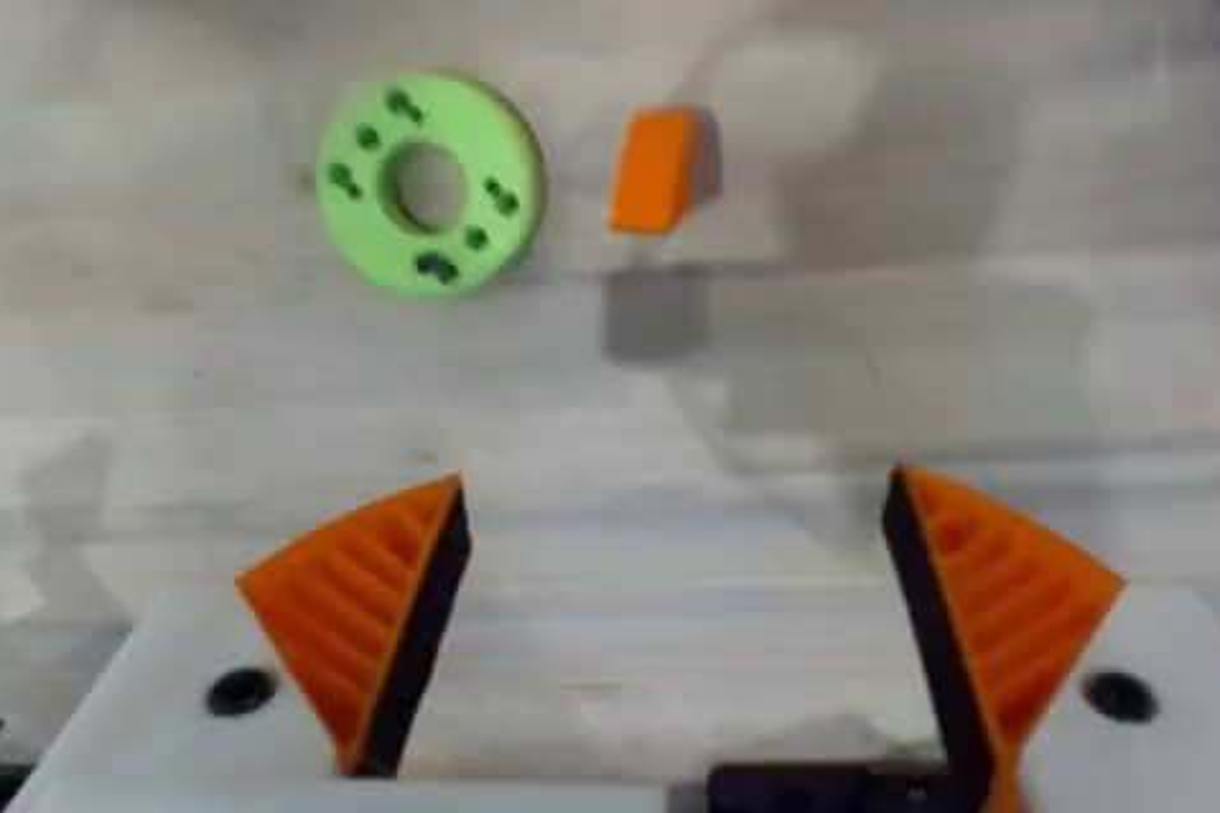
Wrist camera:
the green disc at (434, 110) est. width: 0.091 m.
